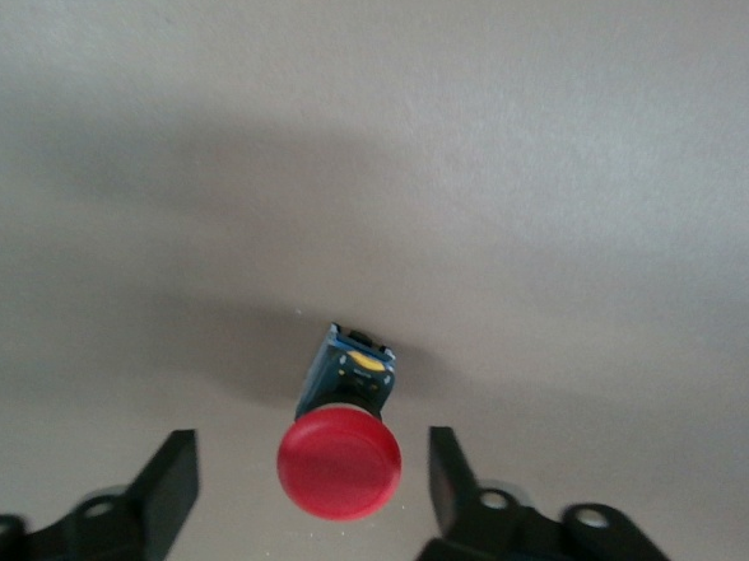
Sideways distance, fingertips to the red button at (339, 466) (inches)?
Right: 0.3 inches
